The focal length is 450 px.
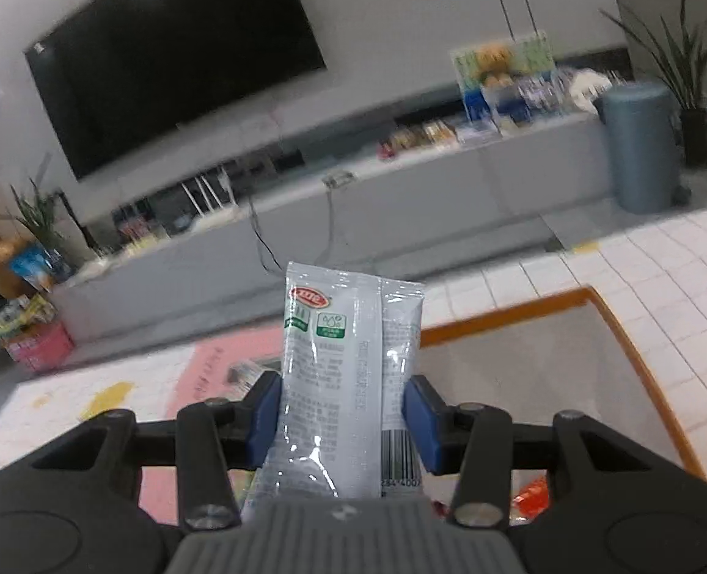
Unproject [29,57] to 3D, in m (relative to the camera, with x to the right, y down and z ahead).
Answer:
(-1.364, -0.963, 1.389)

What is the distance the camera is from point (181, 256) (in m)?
1.606

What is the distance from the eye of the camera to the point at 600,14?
128.6cm

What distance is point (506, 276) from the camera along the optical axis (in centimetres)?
51.9

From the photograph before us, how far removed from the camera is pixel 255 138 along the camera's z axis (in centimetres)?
163.9

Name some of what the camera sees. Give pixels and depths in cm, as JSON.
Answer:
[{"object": "grey sachet", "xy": [346, 384], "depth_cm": 13.4}]

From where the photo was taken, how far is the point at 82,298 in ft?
5.726

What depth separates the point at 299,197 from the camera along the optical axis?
1.485 meters

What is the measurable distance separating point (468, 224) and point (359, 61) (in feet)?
2.241

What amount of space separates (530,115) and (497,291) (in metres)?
1.116

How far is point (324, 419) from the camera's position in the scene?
0.128 metres

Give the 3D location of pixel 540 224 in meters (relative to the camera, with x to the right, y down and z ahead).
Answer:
(0.610, -0.202, 1.399)

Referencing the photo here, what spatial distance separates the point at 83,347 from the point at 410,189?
159.2 cm

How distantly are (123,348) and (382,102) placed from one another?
138.9 cm

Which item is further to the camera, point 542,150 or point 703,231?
point 542,150

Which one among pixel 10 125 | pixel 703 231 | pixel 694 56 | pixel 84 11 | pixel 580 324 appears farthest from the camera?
pixel 10 125

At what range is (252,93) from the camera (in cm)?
146.7
